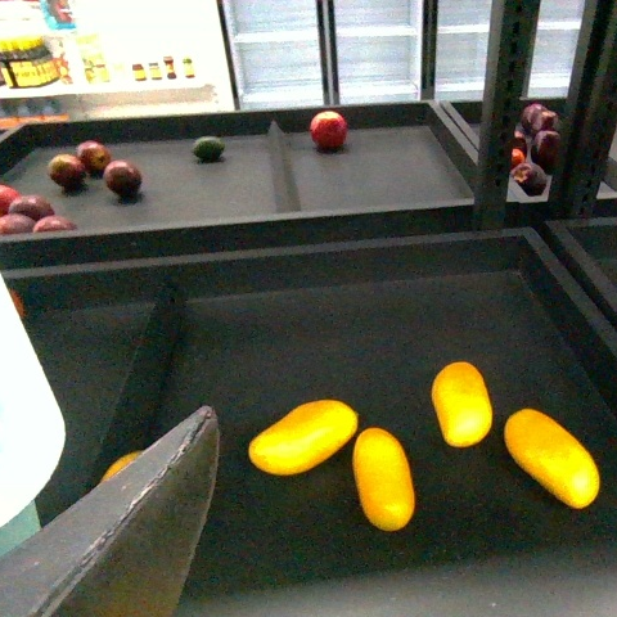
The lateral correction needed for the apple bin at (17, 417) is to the left.
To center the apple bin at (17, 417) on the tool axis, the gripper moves 0.17 m left and 0.08 m down.
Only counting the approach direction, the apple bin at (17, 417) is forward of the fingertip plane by 0.09 m.
